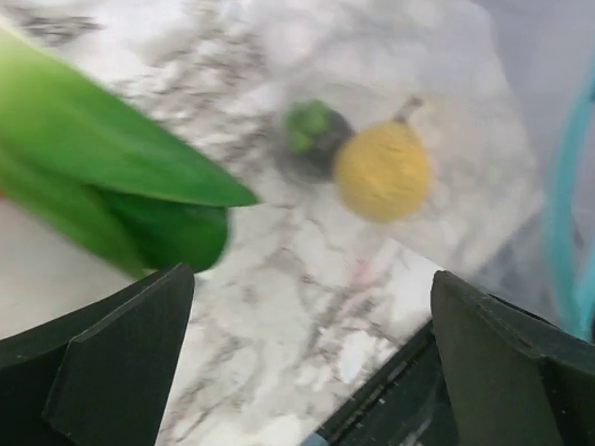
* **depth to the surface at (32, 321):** 11.4 inches
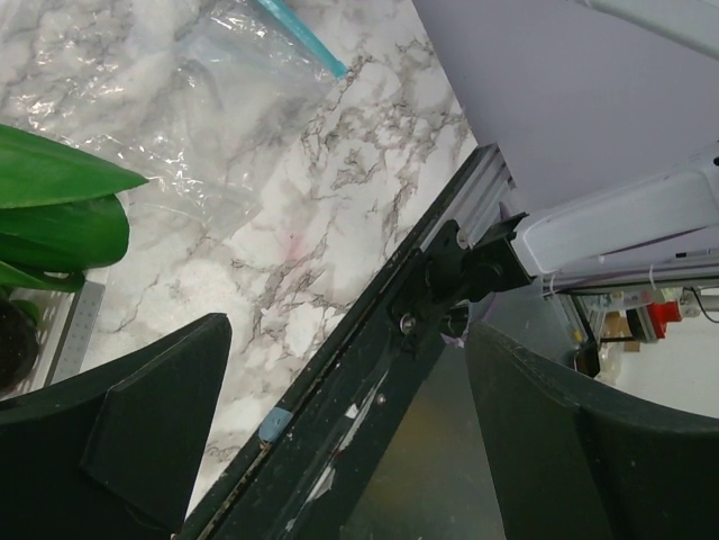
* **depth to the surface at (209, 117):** 15.5 inches
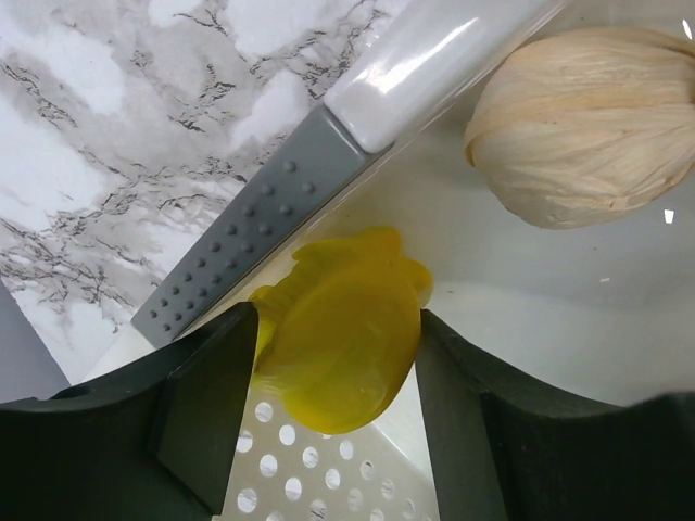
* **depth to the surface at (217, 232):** 3.5 inches
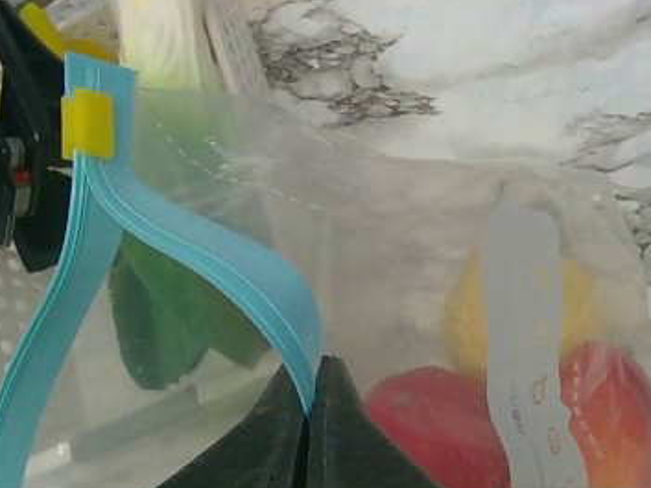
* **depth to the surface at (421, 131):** 16.4 inches
